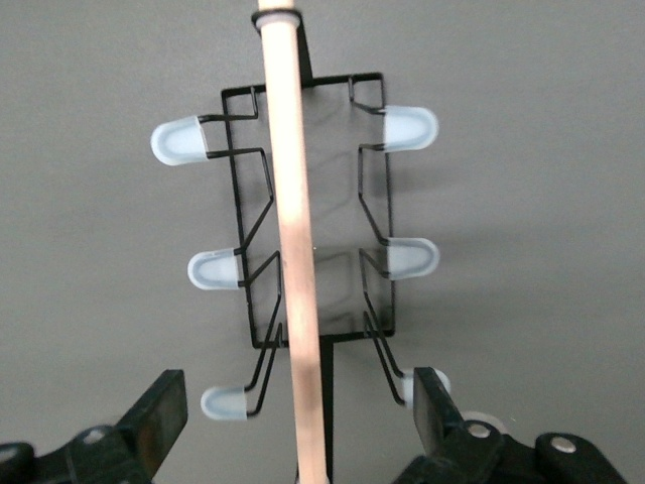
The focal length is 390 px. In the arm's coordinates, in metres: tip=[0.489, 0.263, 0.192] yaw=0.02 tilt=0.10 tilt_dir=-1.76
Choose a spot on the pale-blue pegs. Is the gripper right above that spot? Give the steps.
Pale-blue pegs: pixel (408, 258)
Going straight down, the gripper lands at: (303, 378)
Gap right in the image ≈ 0.051 m
Gap up in the image ≈ 0.049 m
Image right, in the arm's axes = (cos(yaw), sin(yaw)) = (cos(0.02), sin(0.02)) = (1.000, 0.020)
Image up, in the arm's axes = (-sin(yaw), cos(yaw)) = (-0.020, 1.000)
Move = gap right × image right + gap up × image up = 0.051 × (1.000, 0.020) + 0.049 × (-0.020, 1.000) = (0.050, 0.050) m
Goal = tip + move = (0.489, 0.263) + (0.050, 0.050) = (0.539, 0.313) m
Distance to move = √(0.050² + 0.050²) = 0.071 m
Lined up (within 0.02 m)? 0.071 ≥ 0.02, so no
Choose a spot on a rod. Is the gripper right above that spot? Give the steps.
Rod: pixel (292, 232)
Going straight down, the gripper lands at: (303, 378)
Gap right in the image ≈ -0.003 m
Gap up in the image ≈ 0.067 m
Image right, in the arm's axes = (cos(yaw), sin(yaw)) = (cos(0.02), sin(0.02)) = (1.000, 0.020)
Image up, in the arm's axes = (-sin(yaw), cos(yaw)) = (-0.020, 1.000)
Move = gap right × image right + gap up × image up = -0.003 × (1.000, 0.020) + 0.067 × (-0.020, 1.000) = (-0.004, 0.067) m
Goal = tip + move = (0.489, 0.263) + (-0.004, 0.067) = (0.485, 0.330) m
Distance to move = √((-0.004)² + 0.067²) = 0.067 m
Lined up (within 0.02 m)? 0.067 ≥ 0.02, so no
